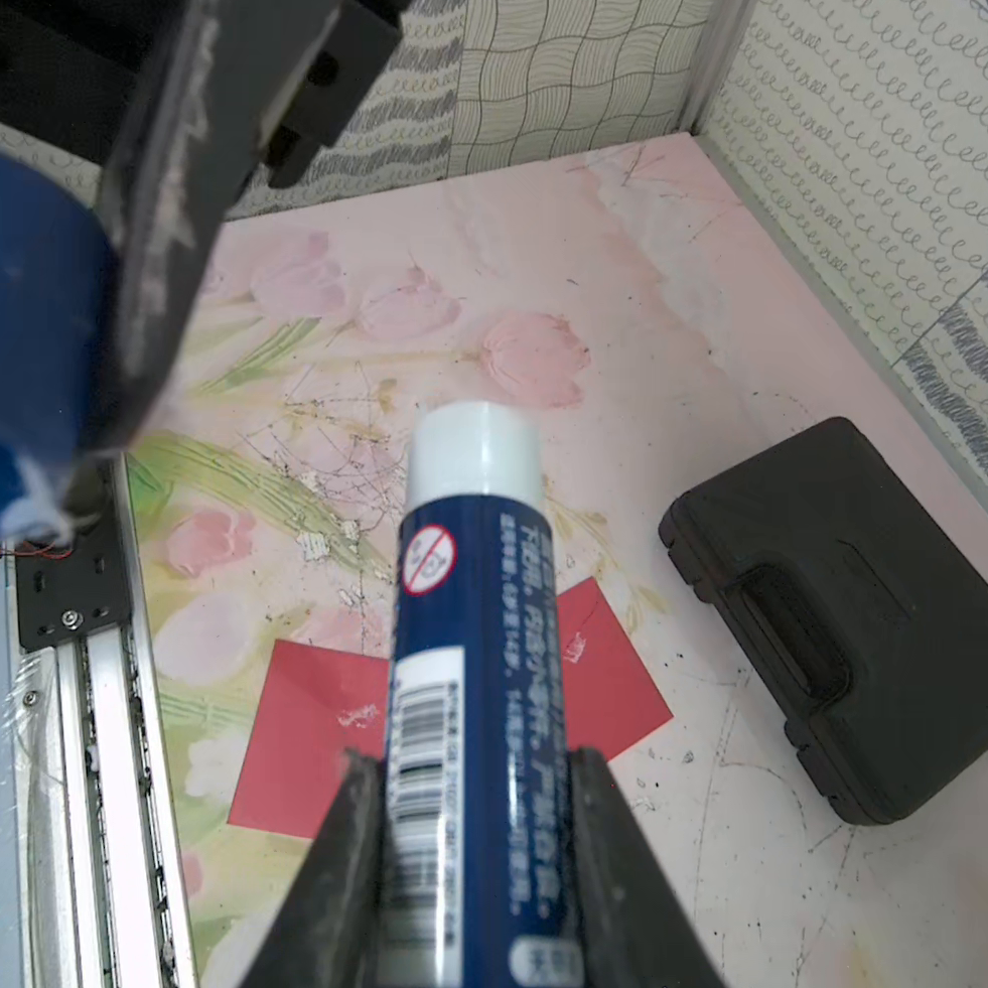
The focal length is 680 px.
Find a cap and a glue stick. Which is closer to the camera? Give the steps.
Cap: at (477, 442), depth: about 11.2 cm
Glue stick: at (477, 955), depth: about 6.5 cm
Depths: 6.5 < 11.2
Closer: glue stick
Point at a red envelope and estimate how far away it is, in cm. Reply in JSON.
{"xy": [323, 699], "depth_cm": 47.6}
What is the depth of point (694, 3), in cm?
77.4
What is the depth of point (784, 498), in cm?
52.3
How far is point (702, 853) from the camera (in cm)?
45.2
